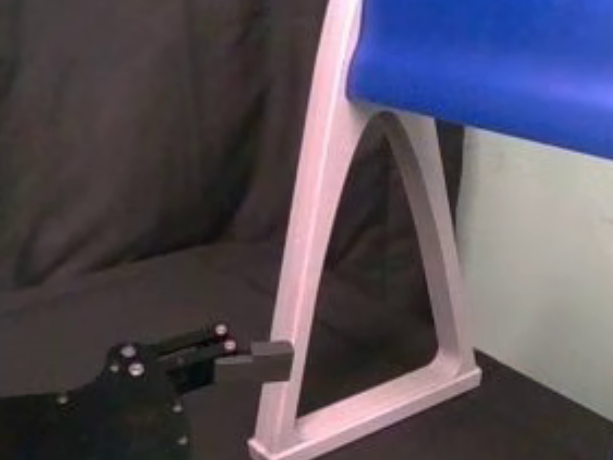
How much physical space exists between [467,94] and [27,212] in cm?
47.0

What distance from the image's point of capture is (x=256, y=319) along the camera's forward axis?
2.253ft

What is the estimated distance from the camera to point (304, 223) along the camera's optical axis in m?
0.46

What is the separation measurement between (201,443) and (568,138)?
0.30m

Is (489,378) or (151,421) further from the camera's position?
(489,378)

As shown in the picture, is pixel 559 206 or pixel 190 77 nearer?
pixel 190 77

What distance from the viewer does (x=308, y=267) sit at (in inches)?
18.33

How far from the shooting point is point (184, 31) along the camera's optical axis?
29.56 inches

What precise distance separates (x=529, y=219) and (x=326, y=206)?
550 millimetres

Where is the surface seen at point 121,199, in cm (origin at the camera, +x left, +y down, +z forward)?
(16.4, -2.6, 77.4)

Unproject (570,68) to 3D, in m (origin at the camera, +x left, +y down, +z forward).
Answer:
(-0.103, -0.063, 0.336)

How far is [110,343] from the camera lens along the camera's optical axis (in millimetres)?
656

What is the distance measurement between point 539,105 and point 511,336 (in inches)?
28.17

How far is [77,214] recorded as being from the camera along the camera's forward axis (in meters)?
0.76

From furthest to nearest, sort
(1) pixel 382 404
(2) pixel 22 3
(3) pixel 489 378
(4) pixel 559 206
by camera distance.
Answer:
1. (4) pixel 559 206
2. (2) pixel 22 3
3. (3) pixel 489 378
4. (1) pixel 382 404

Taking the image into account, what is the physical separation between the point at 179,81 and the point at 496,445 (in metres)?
0.43

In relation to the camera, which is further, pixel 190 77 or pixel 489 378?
pixel 190 77

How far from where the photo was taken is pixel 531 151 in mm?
928

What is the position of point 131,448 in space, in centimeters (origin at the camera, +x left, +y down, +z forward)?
(6.4, 8.0, 31.1)

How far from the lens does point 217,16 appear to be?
761mm

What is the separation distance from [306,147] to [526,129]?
0.14 metres

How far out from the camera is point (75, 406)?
1.065ft

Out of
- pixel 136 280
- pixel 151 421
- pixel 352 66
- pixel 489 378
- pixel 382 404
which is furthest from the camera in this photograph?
pixel 136 280
